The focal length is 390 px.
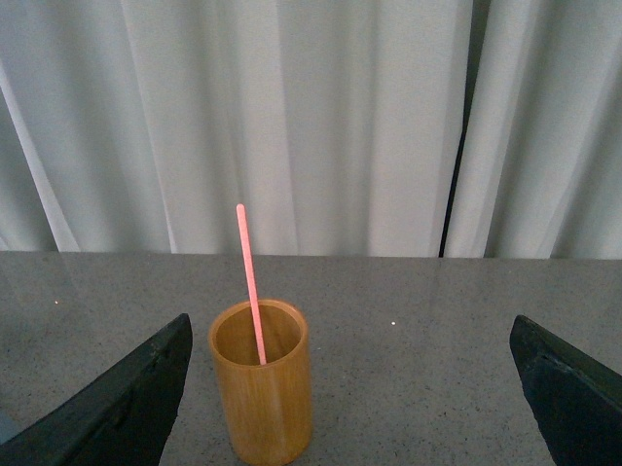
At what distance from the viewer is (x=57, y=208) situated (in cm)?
63.4

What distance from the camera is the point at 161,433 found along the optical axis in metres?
0.084

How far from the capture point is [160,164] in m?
0.587

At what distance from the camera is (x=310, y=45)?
496mm

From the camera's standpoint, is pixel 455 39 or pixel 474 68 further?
pixel 474 68

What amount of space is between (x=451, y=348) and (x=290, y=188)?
320mm

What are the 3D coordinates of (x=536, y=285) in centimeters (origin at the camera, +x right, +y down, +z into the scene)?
(34.0, 7.9, 57.7)

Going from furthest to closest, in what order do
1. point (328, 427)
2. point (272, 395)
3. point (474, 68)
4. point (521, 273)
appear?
point (521, 273)
point (474, 68)
point (328, 427)
point (272, 395)

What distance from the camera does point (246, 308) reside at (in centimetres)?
34.6

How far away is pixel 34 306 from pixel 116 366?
23.79 inches

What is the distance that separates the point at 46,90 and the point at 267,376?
0.526 meters

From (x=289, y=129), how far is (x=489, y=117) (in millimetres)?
277

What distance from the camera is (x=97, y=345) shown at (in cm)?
48.5

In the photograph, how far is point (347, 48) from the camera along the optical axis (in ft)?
1.702

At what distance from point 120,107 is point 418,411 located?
0.578 m

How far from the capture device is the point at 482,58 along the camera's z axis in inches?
20.24

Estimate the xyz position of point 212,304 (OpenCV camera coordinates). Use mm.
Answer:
(-141, 102, 553)

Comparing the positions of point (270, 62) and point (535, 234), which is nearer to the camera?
point (270, 62)

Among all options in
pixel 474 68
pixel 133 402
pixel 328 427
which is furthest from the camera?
pixel 474 68

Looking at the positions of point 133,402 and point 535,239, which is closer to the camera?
point 133,402

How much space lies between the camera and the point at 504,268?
0.618 meters

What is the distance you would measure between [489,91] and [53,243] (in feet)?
2.493

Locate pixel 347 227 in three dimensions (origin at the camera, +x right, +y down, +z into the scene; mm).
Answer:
(61, -10, 658)
